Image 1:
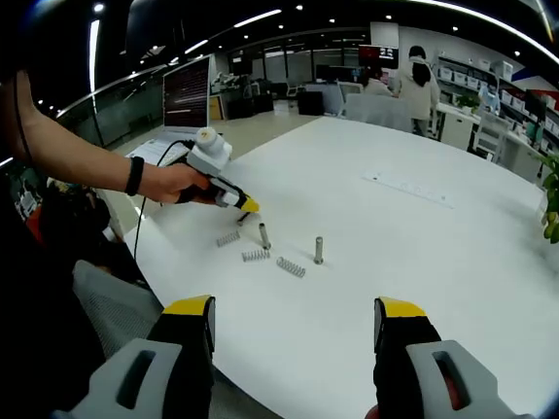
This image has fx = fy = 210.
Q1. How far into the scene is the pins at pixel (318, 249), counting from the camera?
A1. Around 330 millimeters.

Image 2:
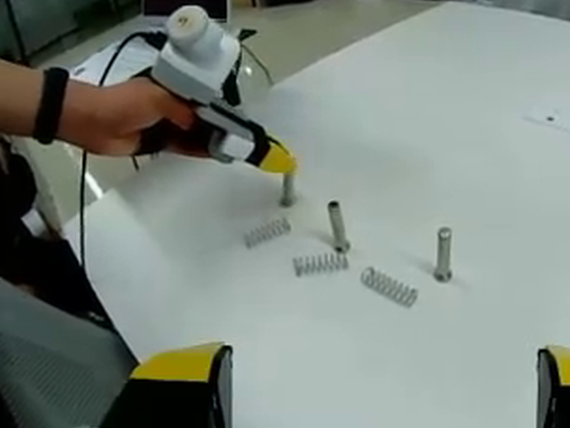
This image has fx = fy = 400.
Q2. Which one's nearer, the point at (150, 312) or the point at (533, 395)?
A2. The point at (533, 395).

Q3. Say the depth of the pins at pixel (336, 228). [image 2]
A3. Around 373 millimeters.

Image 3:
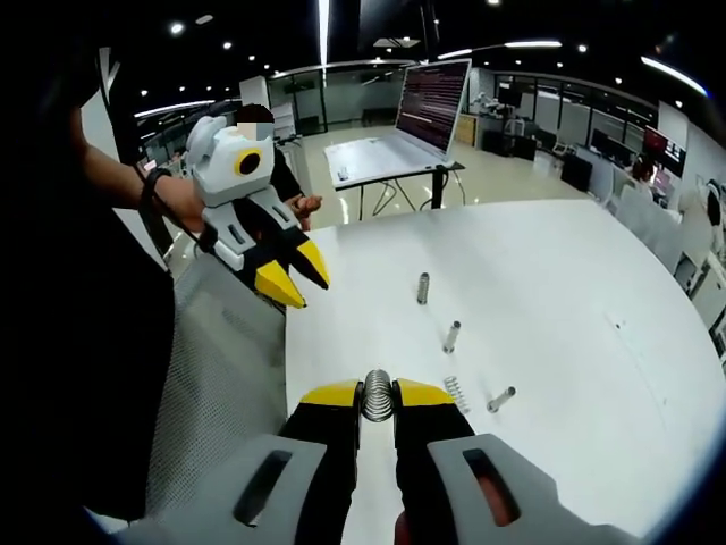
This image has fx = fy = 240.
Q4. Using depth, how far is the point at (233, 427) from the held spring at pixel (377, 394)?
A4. Around 212 millimeters.

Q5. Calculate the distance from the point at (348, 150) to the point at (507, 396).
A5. Around 667 millimeters.

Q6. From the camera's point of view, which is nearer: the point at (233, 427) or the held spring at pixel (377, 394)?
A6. The held spring at pixel (377, 394).

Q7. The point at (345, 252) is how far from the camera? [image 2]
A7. Around 391 millimeters.

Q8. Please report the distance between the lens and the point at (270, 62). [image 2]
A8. Around 3075 millimeters.

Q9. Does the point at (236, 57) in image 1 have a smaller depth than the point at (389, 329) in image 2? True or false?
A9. False.

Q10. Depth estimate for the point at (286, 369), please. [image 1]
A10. Around 213 millimeters.

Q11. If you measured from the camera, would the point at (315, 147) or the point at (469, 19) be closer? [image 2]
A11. The point at (315, 147).

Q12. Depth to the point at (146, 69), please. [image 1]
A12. Around 3852 millimeters.

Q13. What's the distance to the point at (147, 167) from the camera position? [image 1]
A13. Around 277 millimeters.

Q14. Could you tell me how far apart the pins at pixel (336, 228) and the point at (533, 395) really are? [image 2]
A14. Around 229 millimeters.

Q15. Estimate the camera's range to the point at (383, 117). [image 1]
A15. Around 1094 millimeters.

